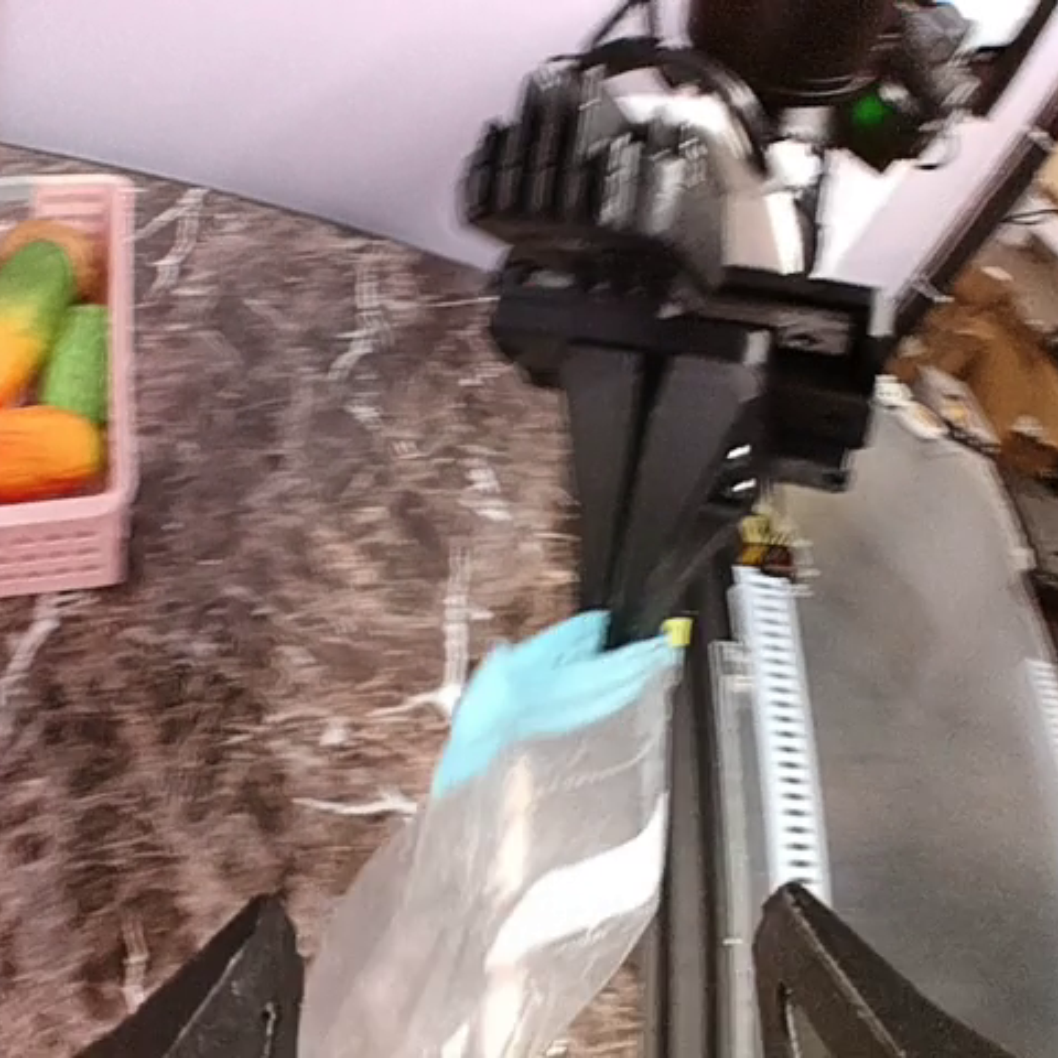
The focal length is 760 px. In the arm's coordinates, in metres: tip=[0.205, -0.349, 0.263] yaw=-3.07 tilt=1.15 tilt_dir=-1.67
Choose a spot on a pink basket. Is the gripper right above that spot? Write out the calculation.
Pink basket: at (58, 545)
Spot straight below the gripper: (320, 1015)
Gap right in the image ≈ -0.155 m
Gap up in the image ≈ 0.175 m
Image right, in the arm's axes = (cos(yaw), sin(yaw)) = (cos(-3.07), sin(-3.07)) = (-0.997, -0.072)
Image up, in the arm's axes = (-sin(yaw), cos(yaw)) = (0.072, -0.997)
Move = gap right * image right + gap up * image up = -0.155 * (-0.997, -0.072) + 0.175 * (0.072, -0.997) = (0.167, -0.163) m
Target = tip + move = (0.205, -0.349) + (0.167, -0.163) = (0.372, -0.512) m
Length of the move = sqrt(0.167^2 + (-0.163)^2) = 0.233 m
Lined up (within 0.02 m)? 0.233 >= 0.02, so no
